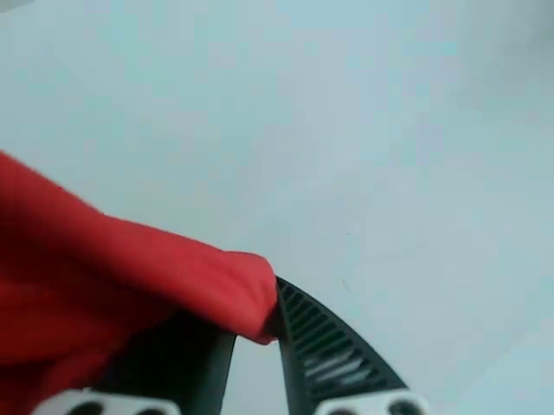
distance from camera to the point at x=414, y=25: 21.9 in.
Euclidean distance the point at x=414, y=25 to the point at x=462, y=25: 2.9 in.
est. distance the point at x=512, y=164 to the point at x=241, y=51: 14.7 in.
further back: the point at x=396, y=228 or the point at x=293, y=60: The point at x=293, y=60.
